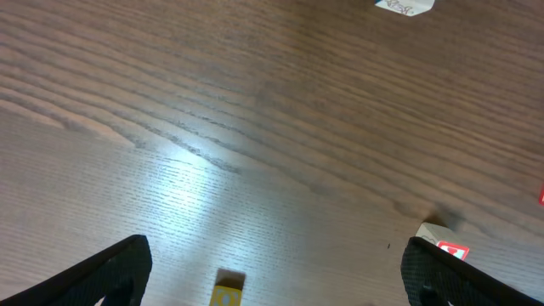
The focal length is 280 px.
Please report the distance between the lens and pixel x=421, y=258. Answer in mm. 84 millimetres, roughly.
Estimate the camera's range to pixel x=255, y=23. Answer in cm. About 21.1 centimetres.
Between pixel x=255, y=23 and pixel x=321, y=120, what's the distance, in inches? My estimate is 3.7 inches.
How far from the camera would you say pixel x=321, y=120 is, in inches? It's roughly 9.2 inches from the lens.
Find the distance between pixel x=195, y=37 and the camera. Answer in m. The depth is 0.215 metres.
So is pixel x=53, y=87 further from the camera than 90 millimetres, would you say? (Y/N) Y
